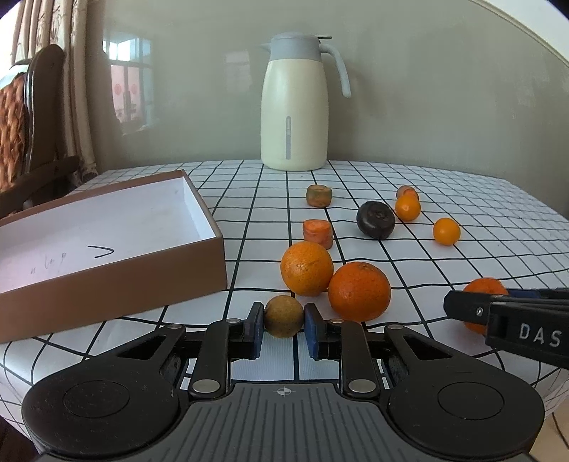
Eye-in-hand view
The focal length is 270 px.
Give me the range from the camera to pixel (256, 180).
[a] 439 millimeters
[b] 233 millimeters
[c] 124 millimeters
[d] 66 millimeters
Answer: [a] 439 millimeters
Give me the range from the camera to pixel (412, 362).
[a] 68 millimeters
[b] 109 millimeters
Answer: [a] 68 millimeters
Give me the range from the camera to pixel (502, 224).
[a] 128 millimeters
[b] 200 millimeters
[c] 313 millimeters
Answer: [c] 313 millimeters
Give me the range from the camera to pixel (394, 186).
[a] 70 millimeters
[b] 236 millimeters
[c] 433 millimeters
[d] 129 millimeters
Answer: [c] 433 millimeters
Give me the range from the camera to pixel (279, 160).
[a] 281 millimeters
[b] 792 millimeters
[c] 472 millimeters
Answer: [c] 472 millimeters
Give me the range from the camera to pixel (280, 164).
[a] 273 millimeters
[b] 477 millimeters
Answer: [b] 477 millimeters
